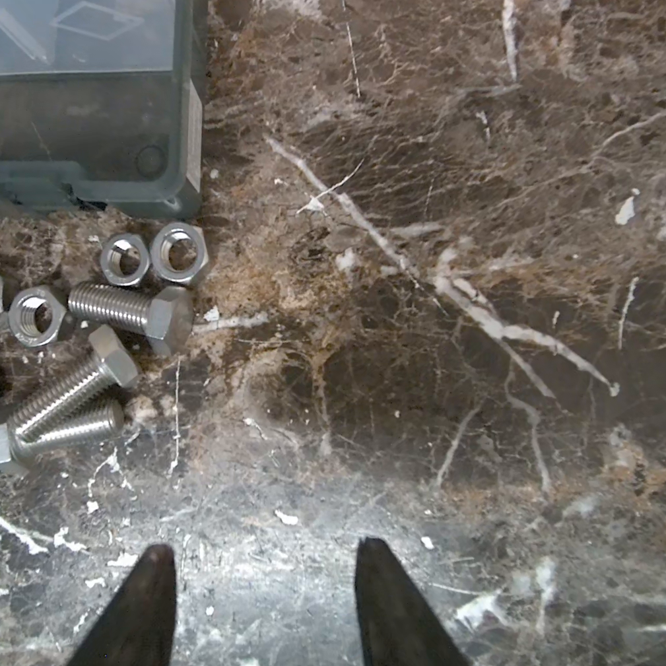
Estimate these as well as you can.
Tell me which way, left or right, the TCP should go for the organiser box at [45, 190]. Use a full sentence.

With the gripper as reference, the organiser box at [45, 190] sits to the left.

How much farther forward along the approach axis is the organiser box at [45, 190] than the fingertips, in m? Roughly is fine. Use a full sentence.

The approach-axis offset between the TCP and the organiser box at [45, 190] is 0.10 m.

